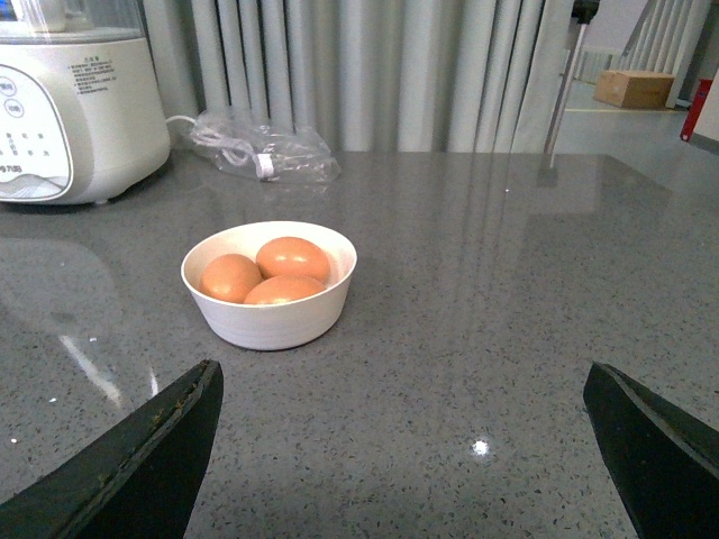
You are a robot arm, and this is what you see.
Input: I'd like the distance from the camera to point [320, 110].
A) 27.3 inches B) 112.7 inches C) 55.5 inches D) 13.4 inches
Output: A
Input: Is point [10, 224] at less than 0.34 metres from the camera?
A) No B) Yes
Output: A
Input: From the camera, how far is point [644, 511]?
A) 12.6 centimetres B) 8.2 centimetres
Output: B
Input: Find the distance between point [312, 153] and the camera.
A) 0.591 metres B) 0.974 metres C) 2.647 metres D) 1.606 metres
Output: A
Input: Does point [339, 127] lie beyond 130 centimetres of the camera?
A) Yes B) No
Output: B
